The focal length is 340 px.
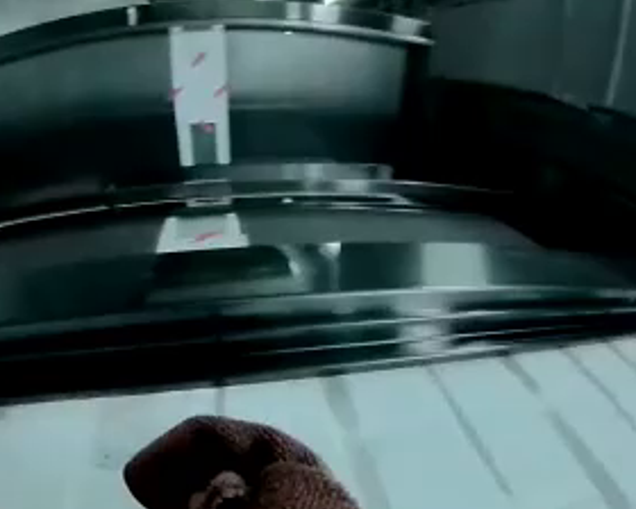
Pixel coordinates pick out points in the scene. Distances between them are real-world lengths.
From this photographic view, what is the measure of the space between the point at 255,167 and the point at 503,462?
1891mm

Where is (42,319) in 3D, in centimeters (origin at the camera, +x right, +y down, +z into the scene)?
(-14.8, 2.6, 15.0)

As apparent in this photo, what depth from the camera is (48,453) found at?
11.7cm

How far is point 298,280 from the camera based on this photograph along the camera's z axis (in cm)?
20.2

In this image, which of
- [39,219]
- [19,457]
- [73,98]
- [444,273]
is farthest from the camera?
[73,98]

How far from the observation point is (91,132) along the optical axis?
155.7 centimetres

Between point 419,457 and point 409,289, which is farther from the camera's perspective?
point 409,289

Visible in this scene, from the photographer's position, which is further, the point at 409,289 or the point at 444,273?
the point at 444,273

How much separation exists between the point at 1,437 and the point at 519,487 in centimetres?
26.9

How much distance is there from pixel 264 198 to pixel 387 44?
131.3cm

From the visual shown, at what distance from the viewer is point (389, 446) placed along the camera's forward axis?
146mm

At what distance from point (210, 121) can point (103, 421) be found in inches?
71.18

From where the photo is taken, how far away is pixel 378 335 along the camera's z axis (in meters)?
0.200

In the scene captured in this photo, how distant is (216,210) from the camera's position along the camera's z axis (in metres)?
1.049

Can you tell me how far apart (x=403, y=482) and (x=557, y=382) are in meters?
0.145

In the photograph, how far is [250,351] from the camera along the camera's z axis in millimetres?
178

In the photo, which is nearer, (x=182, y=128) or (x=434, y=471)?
(x=434, y=471)

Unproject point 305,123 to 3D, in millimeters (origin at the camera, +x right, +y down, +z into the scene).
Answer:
(-59, -704, 1891)

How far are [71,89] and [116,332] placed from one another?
189.8 cm

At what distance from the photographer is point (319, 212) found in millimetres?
1111

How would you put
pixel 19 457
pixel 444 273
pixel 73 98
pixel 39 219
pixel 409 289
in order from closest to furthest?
1. pixel 19 457
2. pixel 409 289
3. pixel 444 273
4. pixel 39 219
5. pixel 73 98

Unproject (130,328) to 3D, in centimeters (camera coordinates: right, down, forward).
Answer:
(-9.8, 3.5, 16.1)

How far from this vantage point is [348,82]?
1861 mm
